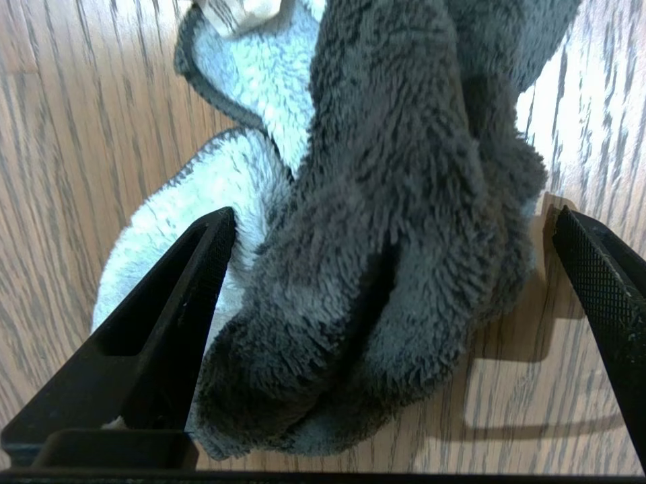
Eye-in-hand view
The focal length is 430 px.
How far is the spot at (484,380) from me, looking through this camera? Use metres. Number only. 0.165
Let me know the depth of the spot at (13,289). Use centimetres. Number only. 19.4
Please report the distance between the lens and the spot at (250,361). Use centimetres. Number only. 9.8
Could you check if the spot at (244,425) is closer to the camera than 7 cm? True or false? False.
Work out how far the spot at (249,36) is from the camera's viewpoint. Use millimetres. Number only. 126
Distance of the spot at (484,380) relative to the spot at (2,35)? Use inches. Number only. 8.4
